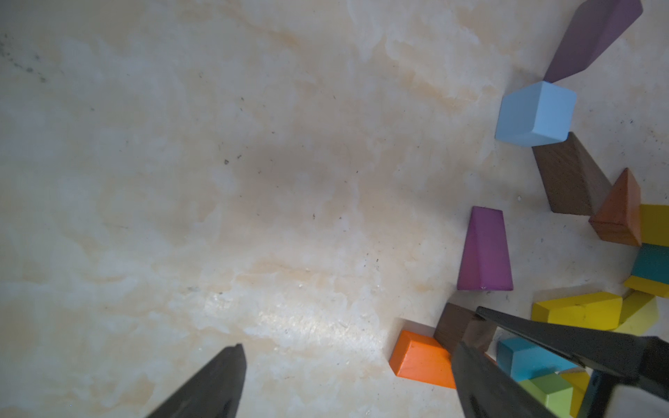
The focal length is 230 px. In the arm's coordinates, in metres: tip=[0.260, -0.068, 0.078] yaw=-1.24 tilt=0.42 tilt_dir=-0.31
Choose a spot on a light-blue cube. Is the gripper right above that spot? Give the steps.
Light-blue cube: pixel (537, 109)
Going straight down, the gripper lands at: (317, 286)
Gap right in the image ≈ 0.139 m
Gap up in the image ≈ 0.109 m
Image right, in the arm's axes = (cos(yaw), sin(yaw)) = (cos(-1.24), sin(-1.24)) = (0.325, -0.946)
Image up, in the arm's axes = (-sin(yaw), cos(yaw)) = (0.946, 0.325)
Move = gap right × image right + gap up × image up = 0.139 × (0.325, -0.946) + 0.109 × (0.946, 0.325) = (0.148, -0.096) m
New position = tip + move = (0.260, -0.068) + (0.148, -0.096) = (0.408, -0.164) m
Distance to move = √(0.148² + (-0.096)²) = 0.176 m
Lined up (within 0.02 m)? 0.176 ≥ 0.02, so no
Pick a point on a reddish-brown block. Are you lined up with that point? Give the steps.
Reddish-brown block: pixel (616, 221)
Going straight down, the gripper lands at: (317, 286)
Gap right in the image ≈ 0.251 m
Gap up in the image ≈ 0.036 m
Image right, in the arm's axes = (cos(yaw), sin(yaw)) = (cos(-1.24), sin(-1.24)) = (0.325, -0.946)
Image up, in the arm's axes = (-sin(yaw), cos(yaw)) = (0.946, 0.325)
Move = gap right × image right + gap up × image up = 0.251 × (0.325, -0.946) + 0.036 × (0.946, 0.325) = (0.116, -0.226) m
New position = tip + move = (0.260, -0.068) + (0.116, -0.226) = (0.376, -0.294) m
Distance to move = √(0.116² + (-0.226)²) = 0.254 m
Lined up (within 0.02 m)? 0.254 ≥ 0.02, so no
